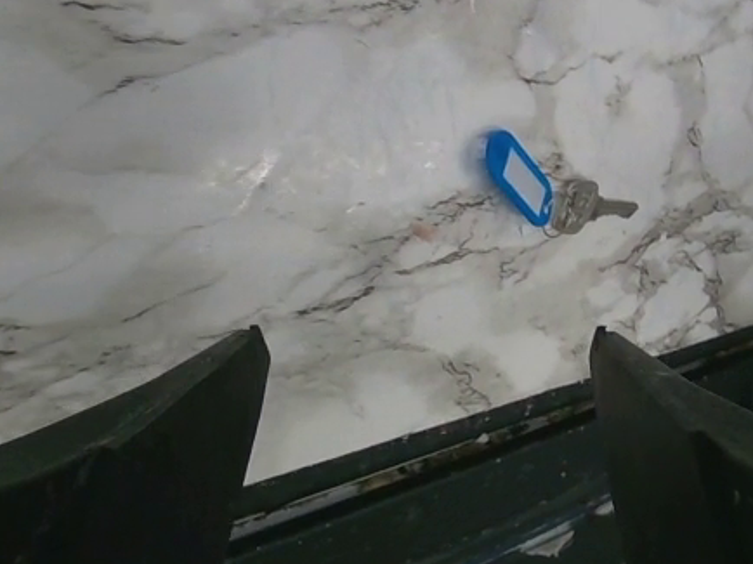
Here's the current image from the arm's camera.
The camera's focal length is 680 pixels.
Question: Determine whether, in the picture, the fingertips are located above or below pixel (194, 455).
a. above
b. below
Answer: a. above

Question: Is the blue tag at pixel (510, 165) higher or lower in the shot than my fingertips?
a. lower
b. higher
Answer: b. higher

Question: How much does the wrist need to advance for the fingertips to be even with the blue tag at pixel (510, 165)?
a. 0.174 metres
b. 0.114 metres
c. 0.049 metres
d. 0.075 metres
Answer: b. 0.114 metres

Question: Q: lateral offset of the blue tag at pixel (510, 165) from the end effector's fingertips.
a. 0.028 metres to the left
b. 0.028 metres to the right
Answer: b. 0.028 metres to the right

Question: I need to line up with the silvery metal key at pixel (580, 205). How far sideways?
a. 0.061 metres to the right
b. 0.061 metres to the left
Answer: a. 0.061 metres to the right

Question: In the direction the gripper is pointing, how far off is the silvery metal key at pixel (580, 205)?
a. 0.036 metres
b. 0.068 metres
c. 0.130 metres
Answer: c. 0.130 metres

